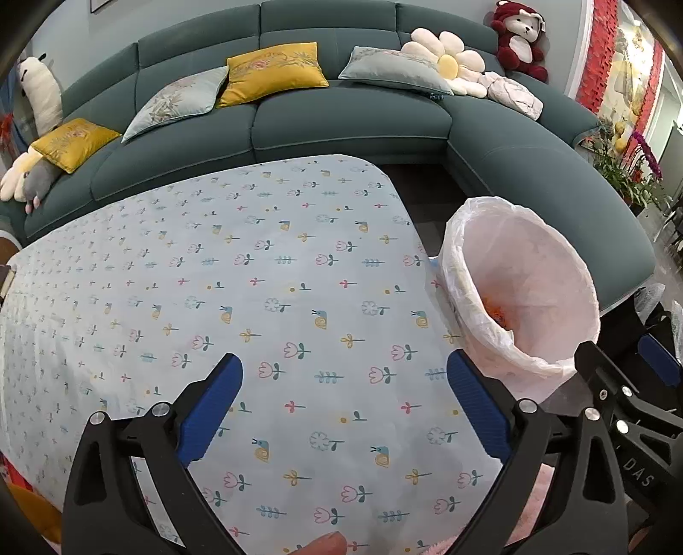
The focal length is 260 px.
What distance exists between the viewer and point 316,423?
7.56 inches

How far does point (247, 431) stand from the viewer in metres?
0.184

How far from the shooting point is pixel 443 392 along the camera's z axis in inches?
8.09

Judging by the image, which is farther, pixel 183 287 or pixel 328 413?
pixel 183 287

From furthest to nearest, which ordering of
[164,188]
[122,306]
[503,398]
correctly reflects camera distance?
1. [164,188]
2. [122,306]
3. [503,398]

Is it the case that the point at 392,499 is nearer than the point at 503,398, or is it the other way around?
the point at 503,398

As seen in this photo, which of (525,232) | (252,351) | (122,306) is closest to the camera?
(252,351)

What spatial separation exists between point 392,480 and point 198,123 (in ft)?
3.364

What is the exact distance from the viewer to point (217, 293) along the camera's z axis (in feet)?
0.869

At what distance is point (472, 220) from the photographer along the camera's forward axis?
30.6 centimetres

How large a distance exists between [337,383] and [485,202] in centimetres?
29.1

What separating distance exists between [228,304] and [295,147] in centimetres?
65.7

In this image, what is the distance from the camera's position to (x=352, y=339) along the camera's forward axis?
9.37 inches

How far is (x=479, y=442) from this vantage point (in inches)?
6.91

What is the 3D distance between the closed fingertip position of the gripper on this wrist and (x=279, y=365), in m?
0.115

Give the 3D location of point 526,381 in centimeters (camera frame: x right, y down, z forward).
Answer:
(18.4, 10.3, 20.1)

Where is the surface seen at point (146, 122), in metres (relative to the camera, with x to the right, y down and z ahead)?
(-0.753, -0.596, 0.662)

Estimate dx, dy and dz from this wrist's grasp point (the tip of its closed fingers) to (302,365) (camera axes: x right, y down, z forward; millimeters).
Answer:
(-36, 43, 91)

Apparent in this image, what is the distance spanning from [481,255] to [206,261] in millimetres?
396

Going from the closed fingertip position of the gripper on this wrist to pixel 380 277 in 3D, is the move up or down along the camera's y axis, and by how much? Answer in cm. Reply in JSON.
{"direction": "up", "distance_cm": 3.5}

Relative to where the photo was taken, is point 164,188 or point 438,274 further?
point 164,188

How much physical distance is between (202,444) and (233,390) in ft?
0.103

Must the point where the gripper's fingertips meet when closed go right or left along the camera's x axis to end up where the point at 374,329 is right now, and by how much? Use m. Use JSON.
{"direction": "right", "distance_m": 0.030}

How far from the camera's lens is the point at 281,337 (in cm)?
23.8

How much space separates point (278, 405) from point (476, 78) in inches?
63.01

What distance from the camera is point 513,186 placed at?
0.552 m

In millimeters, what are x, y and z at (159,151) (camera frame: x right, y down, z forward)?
(-614, -425, 652)
